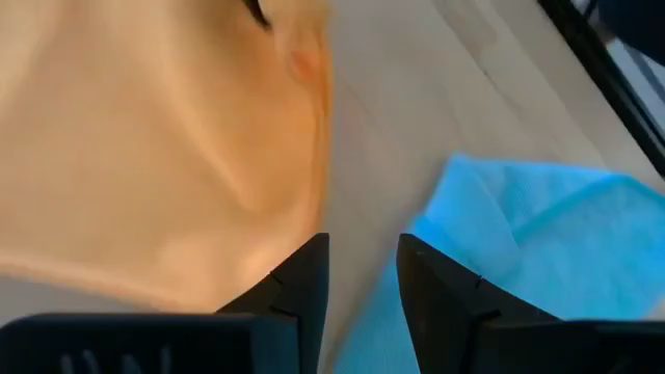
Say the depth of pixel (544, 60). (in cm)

About 26.1 centimetres.

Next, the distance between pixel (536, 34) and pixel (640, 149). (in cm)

About 13.2 centimetres.

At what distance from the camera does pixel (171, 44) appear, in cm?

About 17.0 centimetres.

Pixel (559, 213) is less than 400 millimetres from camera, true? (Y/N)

Y.

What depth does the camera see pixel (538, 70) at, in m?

About 0.256 metres.

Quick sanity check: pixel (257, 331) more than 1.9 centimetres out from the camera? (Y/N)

Y.

